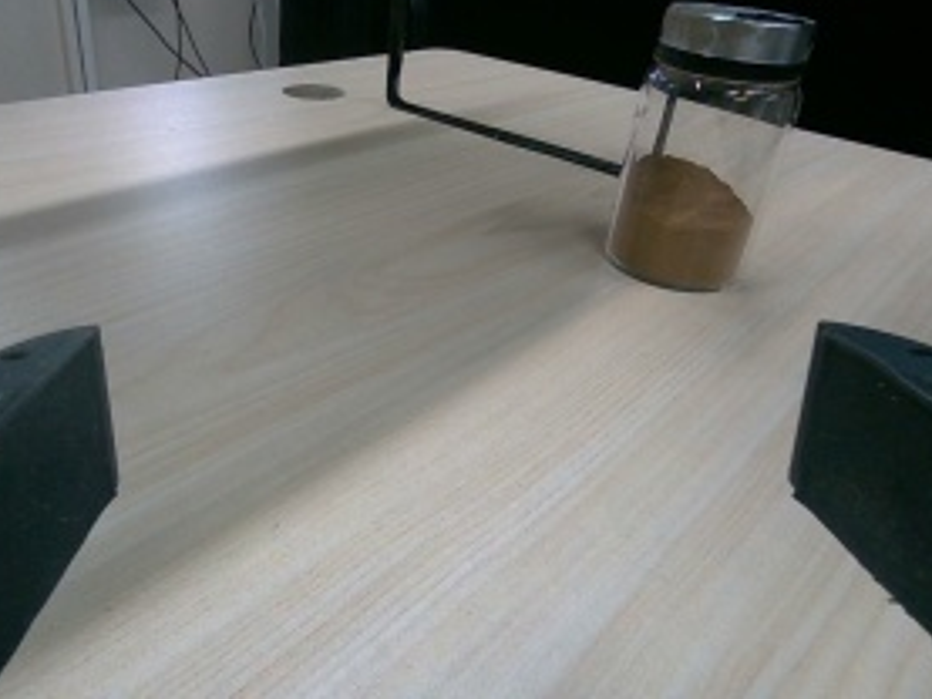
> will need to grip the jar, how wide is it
around 5.5 cm
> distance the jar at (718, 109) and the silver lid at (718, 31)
around 2.8 cm
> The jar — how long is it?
around 10.9 cm
